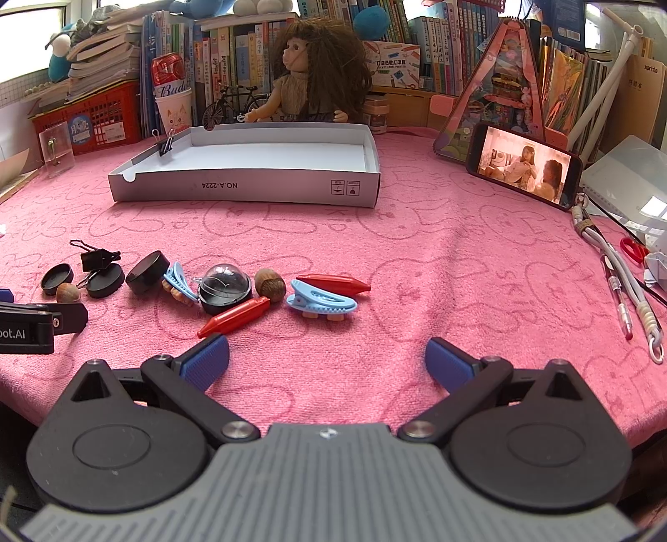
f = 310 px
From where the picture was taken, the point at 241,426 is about 5.9 centimeters away.
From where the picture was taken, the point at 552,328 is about 16.9 centimeters away.
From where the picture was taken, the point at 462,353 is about 11.0 centimeters away.
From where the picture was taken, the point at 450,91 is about 54.4 centimeters away.
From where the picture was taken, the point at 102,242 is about 23.4 centimeters away.
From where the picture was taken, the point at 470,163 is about 39.2 centimeters away.
